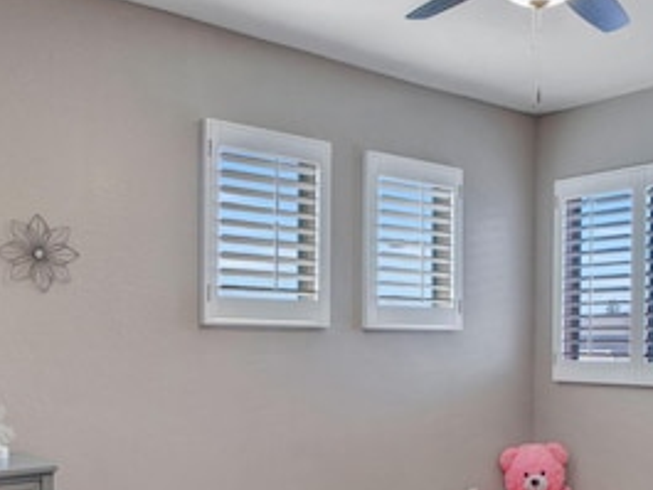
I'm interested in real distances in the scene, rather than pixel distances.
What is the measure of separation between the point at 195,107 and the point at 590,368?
104 inches

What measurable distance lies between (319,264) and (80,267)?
3.85 feet

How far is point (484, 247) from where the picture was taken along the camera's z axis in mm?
5332

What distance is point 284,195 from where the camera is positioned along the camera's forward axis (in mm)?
4509

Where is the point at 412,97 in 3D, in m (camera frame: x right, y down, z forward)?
(0.50, -0.82, 5.09)

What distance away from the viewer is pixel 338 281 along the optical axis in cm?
469

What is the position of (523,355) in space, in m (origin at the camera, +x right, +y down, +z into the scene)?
(1.24, 0.70, 5.45)

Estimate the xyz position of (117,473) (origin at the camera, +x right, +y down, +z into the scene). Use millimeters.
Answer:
(-888, 996, 3933)

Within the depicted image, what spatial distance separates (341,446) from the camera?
182 inches

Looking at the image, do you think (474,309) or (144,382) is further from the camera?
(474,309)

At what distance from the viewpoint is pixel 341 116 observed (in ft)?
15.7

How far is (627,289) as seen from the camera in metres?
4.91

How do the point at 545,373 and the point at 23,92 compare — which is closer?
the point at 23,92

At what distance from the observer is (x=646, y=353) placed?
15.6ft

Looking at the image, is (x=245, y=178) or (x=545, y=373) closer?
(x=245, y=178)

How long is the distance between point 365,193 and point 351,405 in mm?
1125

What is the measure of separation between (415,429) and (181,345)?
1.47m

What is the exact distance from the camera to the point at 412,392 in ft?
16.1

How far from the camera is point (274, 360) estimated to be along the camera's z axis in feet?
14.6

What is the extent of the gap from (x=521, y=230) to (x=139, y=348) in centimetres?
256

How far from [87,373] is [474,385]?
7.49 ft
